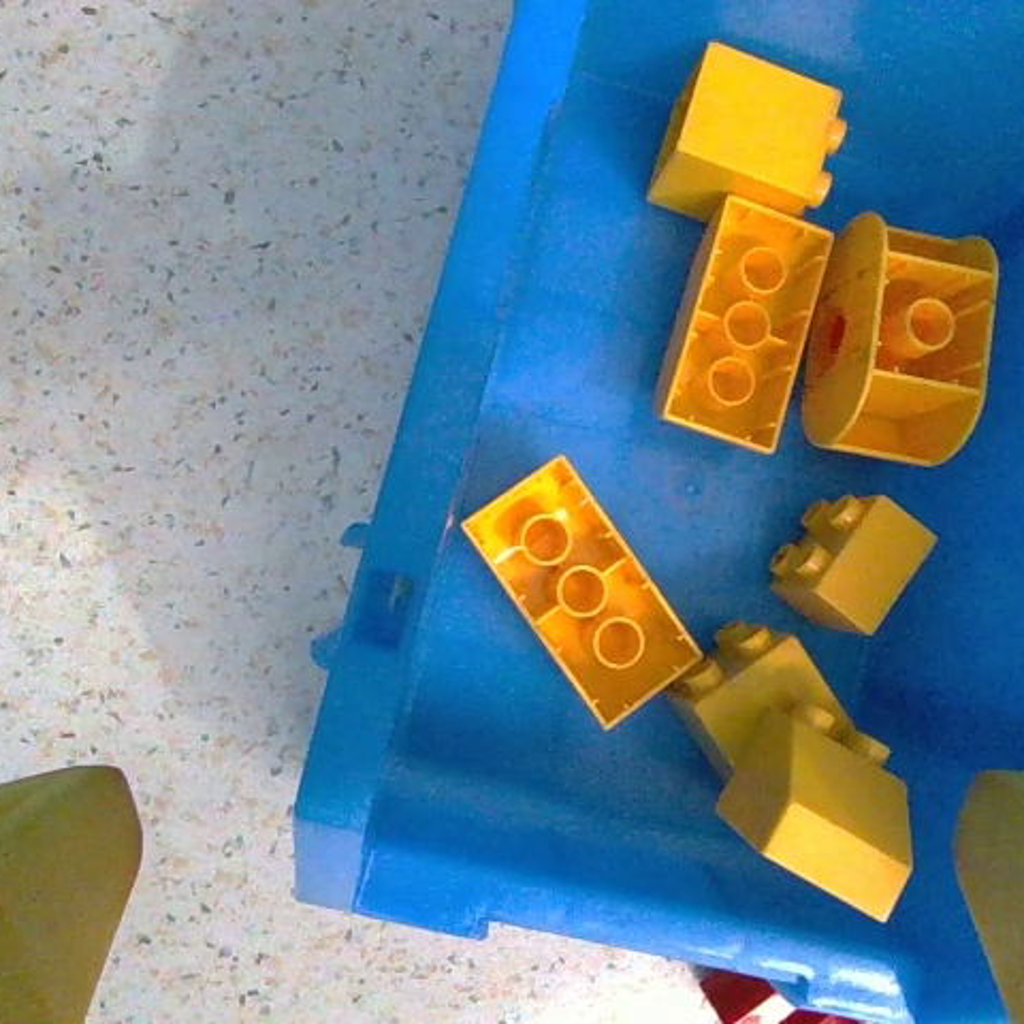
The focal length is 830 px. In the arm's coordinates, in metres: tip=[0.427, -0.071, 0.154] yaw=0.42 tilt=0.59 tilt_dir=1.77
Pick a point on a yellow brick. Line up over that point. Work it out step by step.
Yellow brick: pixel (752, 133)
Where the gripper would land: (474, 683)
Error right in the picture ≈ 0.068 m
Error up in the picture ≈ 0.145 m
Picture right, in the arm's axes = (cos(yaw), sin(yaw)) = (cos(0.42), sin(0.42)) = (0.913, 0.408)
Picture up, in the arm's axes = (-sin(yaw), cos(yaw)) = (-0.408, 0.913)
Move = error right * picture right + error up * picture up = 0.068 * (0.913, 0.408) + 0.145 * (-0.408, 0.913) = (0.003, 0.160) m
Goal = tip + move = (0.427, -0.071) + (0.003, 0.160) = (0.430, 0.089) m
Distance to move = sqrt(0.003^2 + 0.160^2) = 0.160 m
Lined up already (within 0.02 m)? 0.160 >= 0.02, so no
